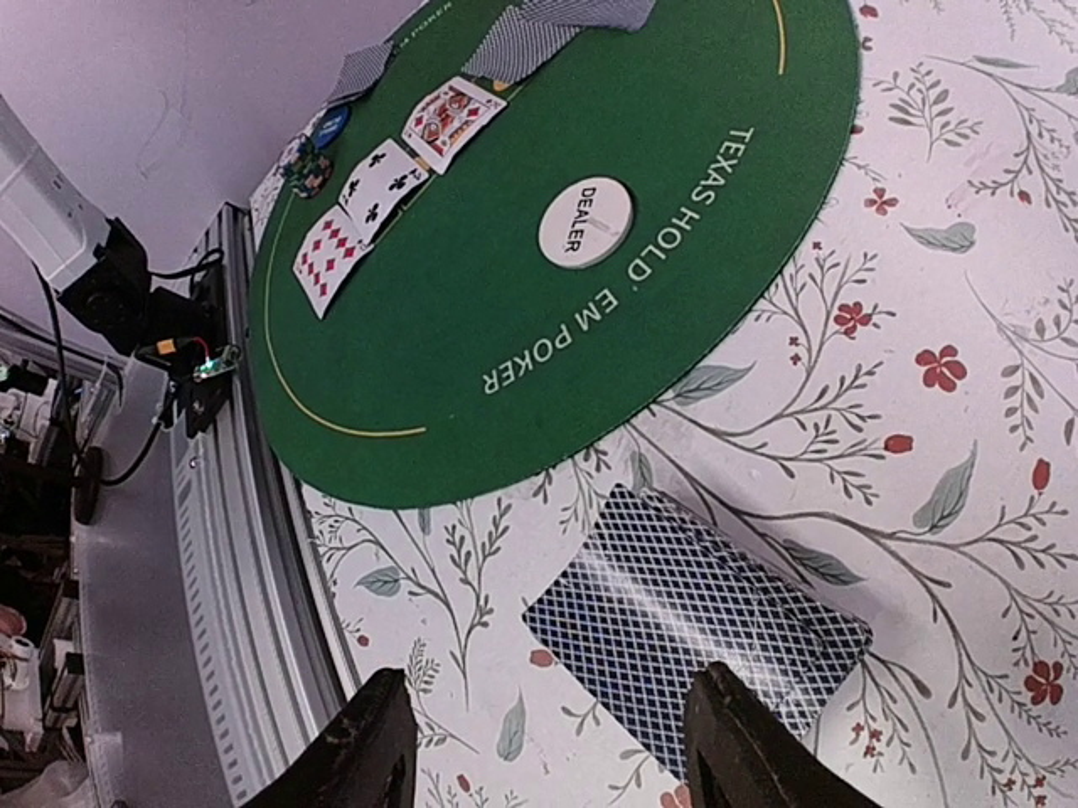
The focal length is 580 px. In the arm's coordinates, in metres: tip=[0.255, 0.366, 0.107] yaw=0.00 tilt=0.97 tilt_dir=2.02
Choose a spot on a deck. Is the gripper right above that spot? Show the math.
Deck: at (699, 623)
Spot straight below the gripper: (685, 663)
Error right in the picture ≈ 0.005 m
Error up in the picture ≈ 0.011 m
Picture right, in the arm's axes = (cos(yaw), sin(yaw)) = (cos(0.00), sin(0.00)) = (1.000, 0.000)
Picture up, in the arm's axes = (-sin(yaw), cos(yaw)) = (0.000, 1.000)
Move = error right × picture right + error up × picture up = 0.005 × (1.000, 0.000) + 0.011 × (0.000, 1.000) = (0.005, 0.011) m
Target = tip + move = (0.255, 0.366) + (0.005, 0.011) = (0.260, 0.377) m
Distance to move = √(0.005² + 0.011²) = 0.012 m
Lined up (within 0.02 m)? 0.012 < 0.02, so yes
